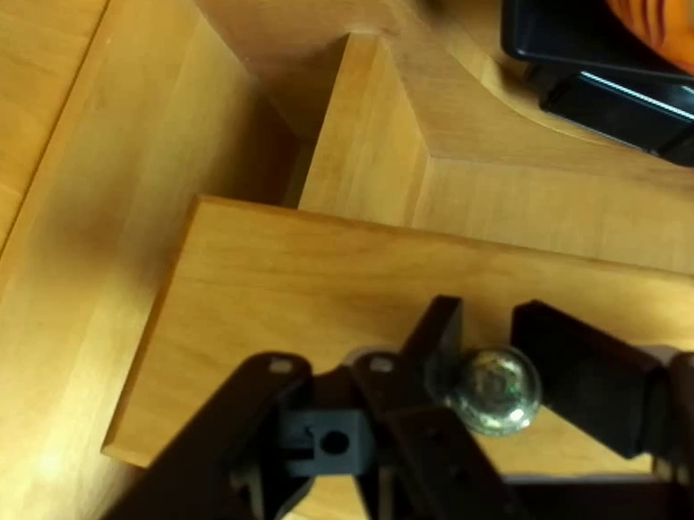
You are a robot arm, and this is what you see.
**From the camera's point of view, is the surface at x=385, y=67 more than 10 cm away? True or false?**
true

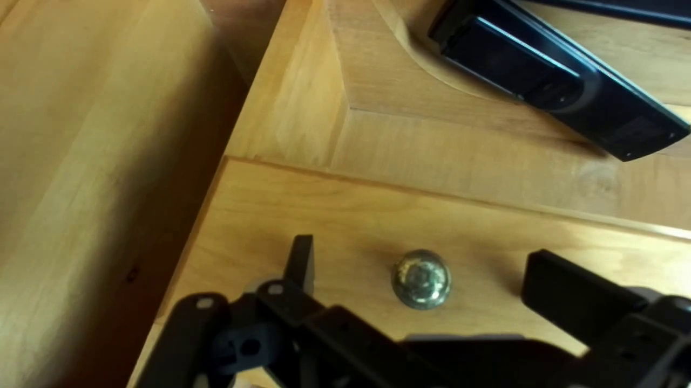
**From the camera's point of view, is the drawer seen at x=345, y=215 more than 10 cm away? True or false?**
true

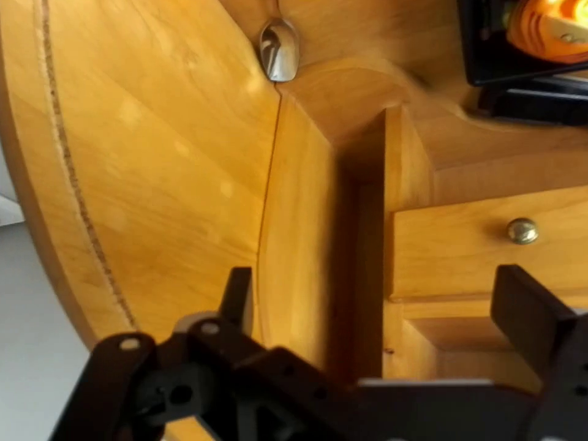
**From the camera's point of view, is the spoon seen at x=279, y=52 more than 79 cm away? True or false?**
false

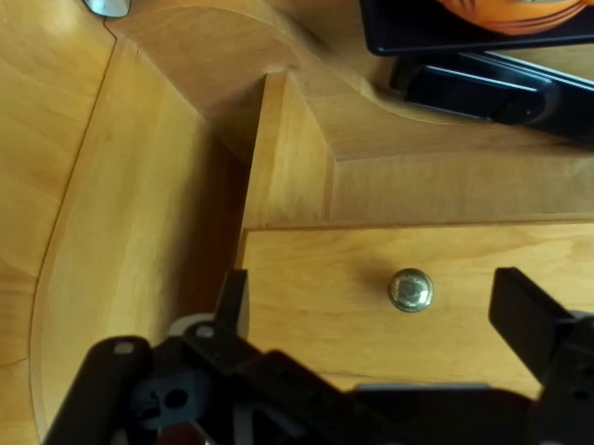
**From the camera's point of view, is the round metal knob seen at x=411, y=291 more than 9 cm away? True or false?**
true

